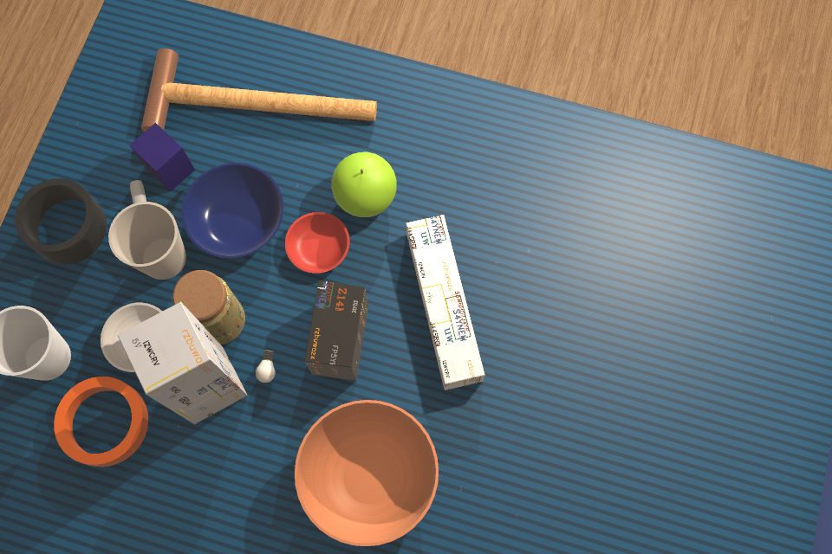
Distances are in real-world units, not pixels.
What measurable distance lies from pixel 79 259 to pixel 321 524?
1.450ft

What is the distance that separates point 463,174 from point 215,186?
307 mm

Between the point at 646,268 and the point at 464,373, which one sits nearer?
the point at 464,373

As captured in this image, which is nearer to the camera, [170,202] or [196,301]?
[196,301]

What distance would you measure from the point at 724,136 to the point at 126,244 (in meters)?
1.532

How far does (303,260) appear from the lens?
1140 mm

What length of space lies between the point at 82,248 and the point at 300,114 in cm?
31.4

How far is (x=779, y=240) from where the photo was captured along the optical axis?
1147 millimetres

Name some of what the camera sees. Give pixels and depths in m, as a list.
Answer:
- block (162, 157): 1.119 m
- box (336, 331): 1.042 m

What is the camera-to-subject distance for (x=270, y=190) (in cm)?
115.1

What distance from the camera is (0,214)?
2144 mm

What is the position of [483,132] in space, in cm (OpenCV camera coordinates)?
(8.5, -18.4, 119.4)

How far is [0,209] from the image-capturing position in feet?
7.045

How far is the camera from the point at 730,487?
1061 mm

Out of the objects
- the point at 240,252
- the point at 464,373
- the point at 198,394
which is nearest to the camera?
the point at 198,394

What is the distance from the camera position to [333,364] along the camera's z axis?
1031 millimetres

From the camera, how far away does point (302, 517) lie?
41.61 inches

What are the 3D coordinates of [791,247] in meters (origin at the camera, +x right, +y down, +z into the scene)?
(0.456, -0.036, 1.144)
